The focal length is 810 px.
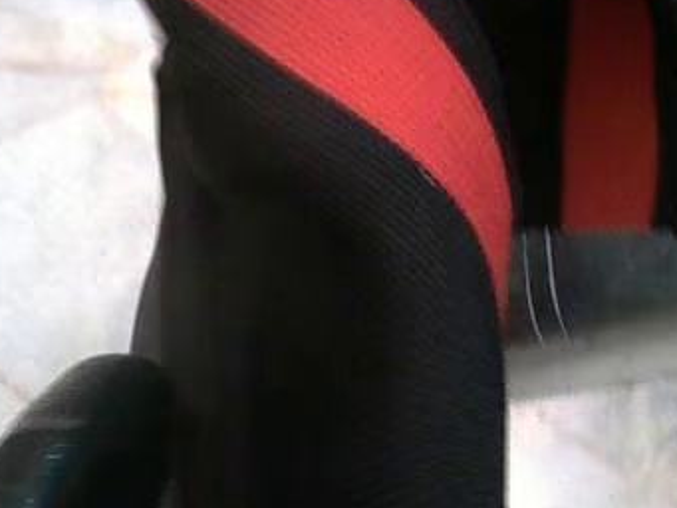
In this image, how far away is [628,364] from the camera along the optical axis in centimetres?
29.2

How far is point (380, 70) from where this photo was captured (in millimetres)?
74

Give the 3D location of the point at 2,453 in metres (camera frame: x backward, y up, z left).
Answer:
(-0.071, -0.018, 0.030)

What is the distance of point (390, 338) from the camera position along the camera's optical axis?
0.071 metres

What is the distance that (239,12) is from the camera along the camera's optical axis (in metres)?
0.077

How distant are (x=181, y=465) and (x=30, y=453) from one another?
0.066ft

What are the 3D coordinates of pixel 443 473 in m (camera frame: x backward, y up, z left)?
(-0.070, -0.020, -0.009)

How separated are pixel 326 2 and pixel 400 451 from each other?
1.63 inches

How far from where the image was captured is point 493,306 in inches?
3.07

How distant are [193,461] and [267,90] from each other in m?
0.041

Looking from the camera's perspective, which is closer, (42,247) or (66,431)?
(66,431)

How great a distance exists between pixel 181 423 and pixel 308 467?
19 millimetres

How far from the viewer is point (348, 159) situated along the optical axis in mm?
72

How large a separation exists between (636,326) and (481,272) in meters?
0.216

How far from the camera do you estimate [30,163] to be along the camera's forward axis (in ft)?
3.195

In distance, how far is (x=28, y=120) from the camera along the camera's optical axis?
39.40 inches

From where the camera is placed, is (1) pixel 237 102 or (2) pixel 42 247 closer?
(1) pixel 237 102

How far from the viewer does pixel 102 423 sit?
76mm

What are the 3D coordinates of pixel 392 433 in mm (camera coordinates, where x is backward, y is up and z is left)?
(-70, -16, -5)
